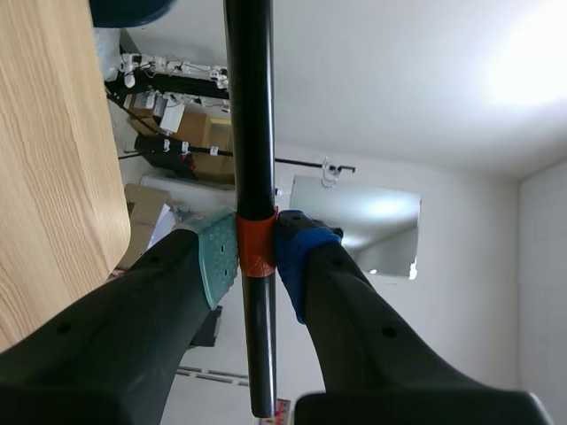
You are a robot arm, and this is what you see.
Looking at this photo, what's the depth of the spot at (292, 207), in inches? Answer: That's 97.3 in.
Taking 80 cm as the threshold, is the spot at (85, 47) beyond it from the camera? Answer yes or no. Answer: no
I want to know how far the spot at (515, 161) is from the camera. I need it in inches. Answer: The depth is 88.2 in.
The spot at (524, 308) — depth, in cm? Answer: About 233.4 cm from the camera.
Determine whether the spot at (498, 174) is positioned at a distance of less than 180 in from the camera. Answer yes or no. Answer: yes
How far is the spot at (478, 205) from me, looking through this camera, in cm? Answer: Maybe 249.7 cm.
